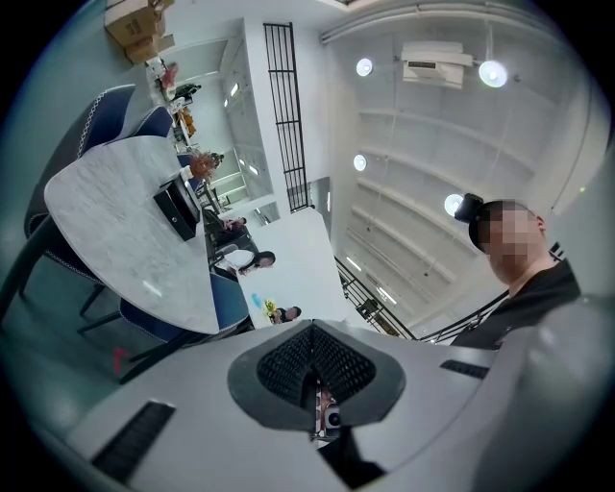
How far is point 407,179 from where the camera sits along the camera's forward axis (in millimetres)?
3949

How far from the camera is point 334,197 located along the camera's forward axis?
227.73 inches

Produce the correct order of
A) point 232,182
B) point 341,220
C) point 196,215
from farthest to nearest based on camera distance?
point 341,220
point 232,182
point 196,215

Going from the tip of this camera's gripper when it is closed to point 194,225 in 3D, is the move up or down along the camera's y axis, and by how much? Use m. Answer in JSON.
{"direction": "up", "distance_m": 0.160}

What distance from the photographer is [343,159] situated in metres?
4.862

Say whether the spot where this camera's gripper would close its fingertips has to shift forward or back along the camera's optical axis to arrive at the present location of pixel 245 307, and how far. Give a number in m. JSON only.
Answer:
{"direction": "forward", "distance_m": 0.645}

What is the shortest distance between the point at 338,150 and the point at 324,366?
18.896 feet

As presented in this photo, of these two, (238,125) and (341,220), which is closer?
(238,125)

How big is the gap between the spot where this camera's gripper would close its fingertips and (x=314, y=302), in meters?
3.248

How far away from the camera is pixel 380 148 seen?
4.098m

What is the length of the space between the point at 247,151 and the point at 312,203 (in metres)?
3.178

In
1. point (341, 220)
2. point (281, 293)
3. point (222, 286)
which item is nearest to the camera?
point (222, 286)

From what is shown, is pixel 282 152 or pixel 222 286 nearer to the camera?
pixel 222 286

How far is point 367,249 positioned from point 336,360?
747.9 centimetres

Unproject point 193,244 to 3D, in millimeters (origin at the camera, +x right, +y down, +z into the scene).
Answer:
(-582, -16, 619)

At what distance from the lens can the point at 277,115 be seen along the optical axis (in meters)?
3.025

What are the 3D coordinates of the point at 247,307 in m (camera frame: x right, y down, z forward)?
(-0.357, 0.342, 0.766)

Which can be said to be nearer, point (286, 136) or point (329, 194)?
point (286, 136)

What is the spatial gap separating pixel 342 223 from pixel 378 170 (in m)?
2.992

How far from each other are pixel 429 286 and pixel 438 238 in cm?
215.4

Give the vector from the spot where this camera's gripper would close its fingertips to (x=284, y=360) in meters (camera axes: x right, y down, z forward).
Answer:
(-0.023, 0.016, -0.035)

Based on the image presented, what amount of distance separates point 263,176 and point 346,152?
3098 millimetres

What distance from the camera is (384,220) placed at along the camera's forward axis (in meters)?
5.547

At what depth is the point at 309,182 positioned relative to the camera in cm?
491.2

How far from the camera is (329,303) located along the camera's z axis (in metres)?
3.209

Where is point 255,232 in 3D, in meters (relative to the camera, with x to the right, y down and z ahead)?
(-1.569, -0.455, 4.042)

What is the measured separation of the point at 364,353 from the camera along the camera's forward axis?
0.206ft
